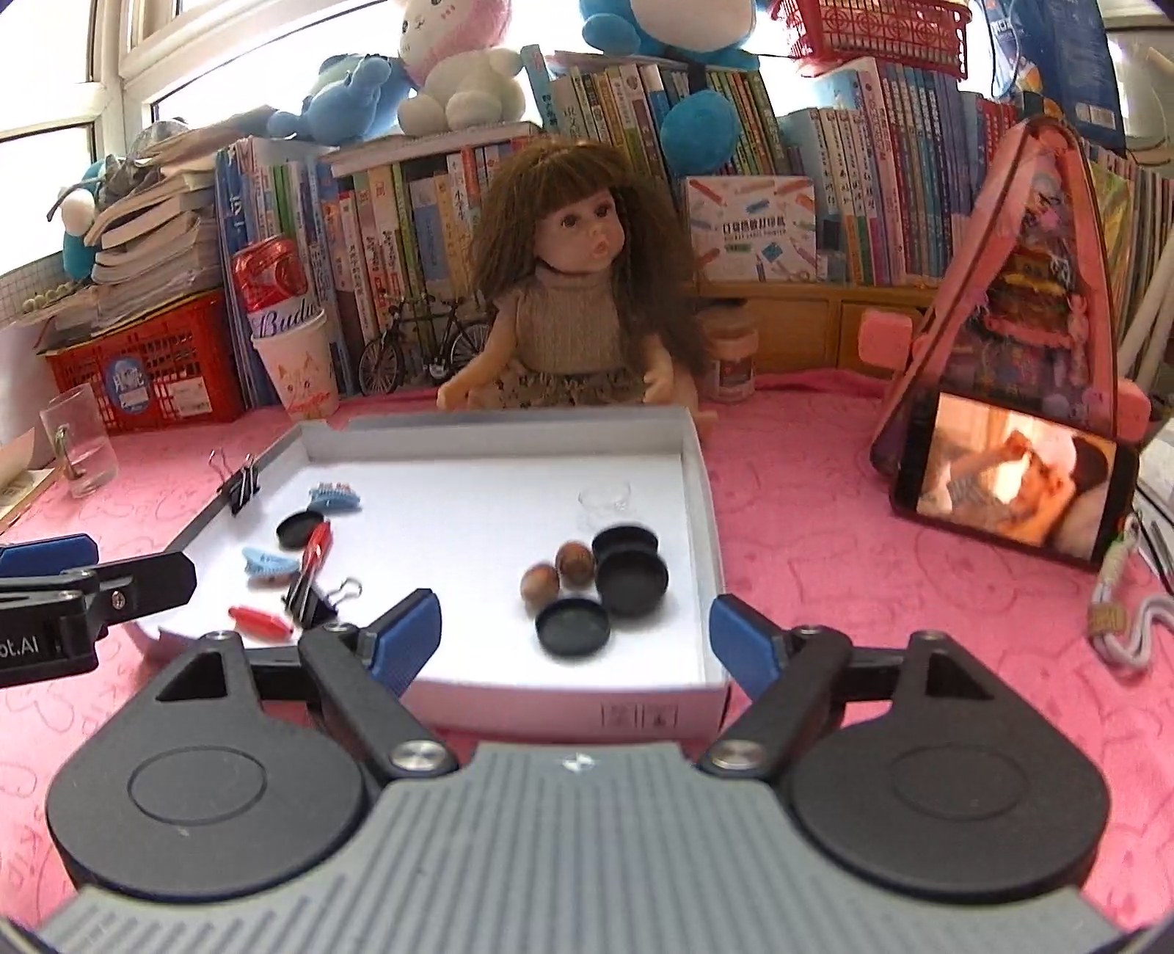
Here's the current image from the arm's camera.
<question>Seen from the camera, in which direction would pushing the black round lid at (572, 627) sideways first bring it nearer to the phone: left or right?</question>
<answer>right</answer>
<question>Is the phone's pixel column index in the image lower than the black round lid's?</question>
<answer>no</answer>
